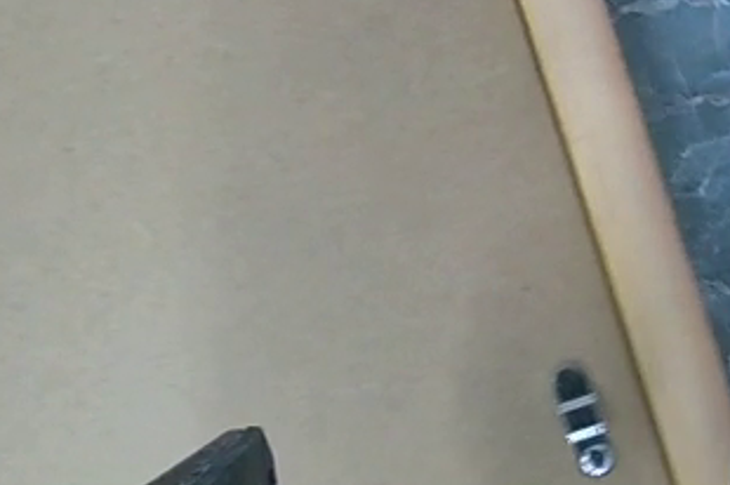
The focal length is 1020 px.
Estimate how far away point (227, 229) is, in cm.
22.2
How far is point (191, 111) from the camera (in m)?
0.221
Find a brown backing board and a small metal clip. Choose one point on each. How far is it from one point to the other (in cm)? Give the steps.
Brown backing board: pixel (41, 161), depth ≈ 22.4 cm
Small metal clip: pixel (580, 415), depth ≈ 21.8 cm
Difference across the image ≈ 13.1 cm
Depth difference = 22.4 - 21.8 = 0.6 cm
Straight-line distance = √(difference across the image² + depth difference²) = √(13.1² + 0.6²) = 13.1 cm
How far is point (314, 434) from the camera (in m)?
0.224
